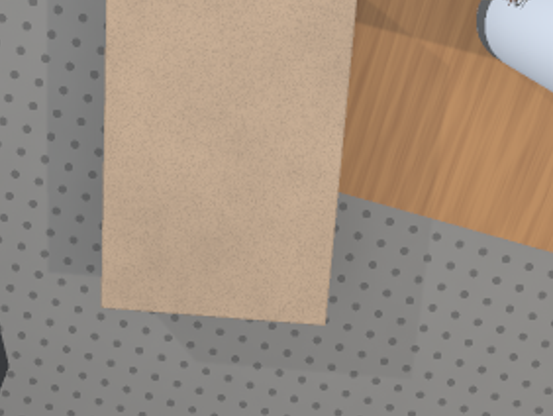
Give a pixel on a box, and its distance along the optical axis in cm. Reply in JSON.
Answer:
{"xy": [222, 144], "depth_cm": 39.7}

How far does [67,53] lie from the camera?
42.7cm

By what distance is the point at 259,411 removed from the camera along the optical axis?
1.681 feet

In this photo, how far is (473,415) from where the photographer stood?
0.51m

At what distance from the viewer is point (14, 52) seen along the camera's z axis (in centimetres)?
42.7
